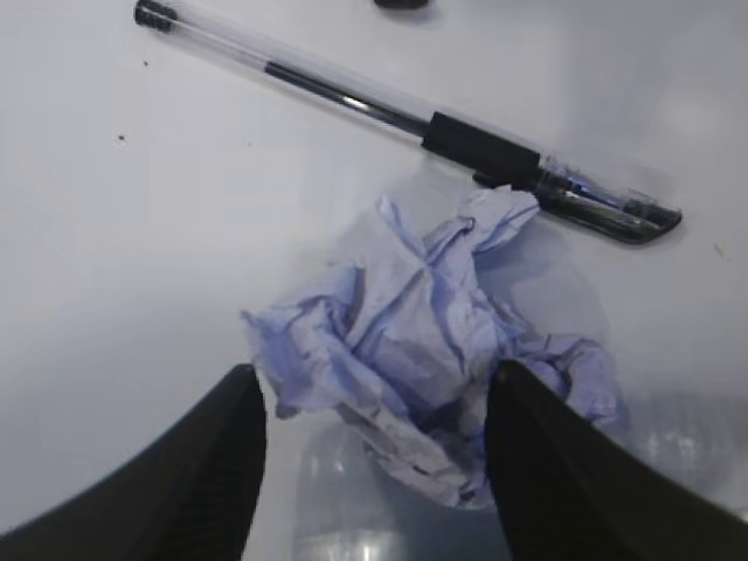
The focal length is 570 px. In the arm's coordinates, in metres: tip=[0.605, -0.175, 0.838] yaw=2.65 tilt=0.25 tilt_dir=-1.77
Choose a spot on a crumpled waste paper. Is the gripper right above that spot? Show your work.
Crumpled waste paper: at (427, 352)
Where the gripper would land: (371, 379)
Error right in the picture ≈ 0.012 m
Error up in the picture ≈ 0.007 m
Picture right, in the arm's axes = (cos(yaw), sin(yaw)) = (cos(2.65), sin(2.65)) = (-0.882, 0.472)
Picture up, in the arm's axes = (-sin(yaw), cos(yaw)) = (-0.472, -0.882)
Move = error right × picture right + error up × picture up = 0.012 × (-0.882, 0.472) + 0.007 × (-0.472, -0.882) = (-0.014, -0.001) m
Goal = tip + move = (0.605, -0.175) + (-0.014, -0.001) = (0.591, -0.176) m
Distance to move = √((-0.014)² + (-0.001)²) = 0.014 m
Lined up (within 0.02 m)? 0.014 < 0.02, so yes
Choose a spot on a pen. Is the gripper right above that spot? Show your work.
Pen: at (397, 117)
Where the gripper would land: (371, 379)
Error right in the picture ≈ 0.005 m
Error up in the picture ≈ 0.056 m
Picture right, in the arm's axes = (cos(yaw), sin(yaw)) = (cos(2.65), sin(2.65)) = (-0.882, 0.472)
Picture up, in the arm's axes = (-sin(yaw), cos(yaw)) = (-0.472, -0.882)
Move = error right × picture right + error up × picture up = 0.005 × (-0.882, 0.472) + 0.056 × (-0.472, -0.882) = (-0.031, -0.047) m
Goal = tip + move = (0.605, -0.175) + (-0.031, -0.047) = (0.574, -0.222) m
Distance to move = √((-0.031)² + (-0.047)²) = 0.056 m
Lined up (within 0.02 m)? 0.056 ≥ 0.02, so no
